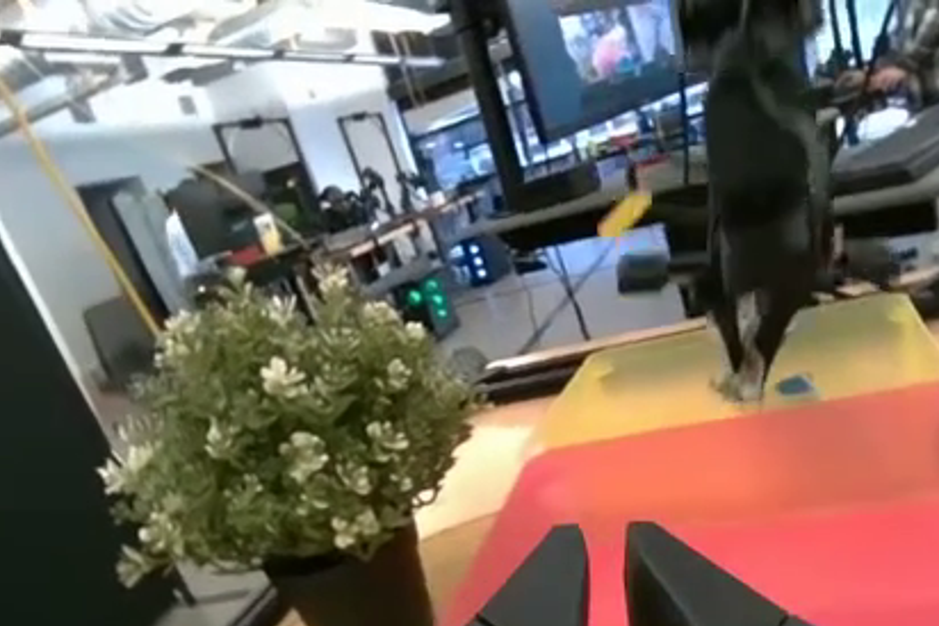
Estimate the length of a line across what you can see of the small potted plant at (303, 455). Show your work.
Physical size ≈ 15.5 cm
Opposite edges: (137, 388), (420, 503)
Size in the image = √((420 − 137)² + (503 − 388)²) = 305 px
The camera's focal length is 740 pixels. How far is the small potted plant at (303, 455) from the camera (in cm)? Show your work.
Distance = focal length × physical size / size in the image = 740 × 15.5 / 305 = 37.6 cm
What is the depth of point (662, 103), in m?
1.40
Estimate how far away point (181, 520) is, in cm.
35.7
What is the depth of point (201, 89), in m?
4.50
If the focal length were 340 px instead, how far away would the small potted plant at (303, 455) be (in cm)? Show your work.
Distance = focal length × physical size / size in the image = 340 × 15.5 / 305 = 17.3 cm
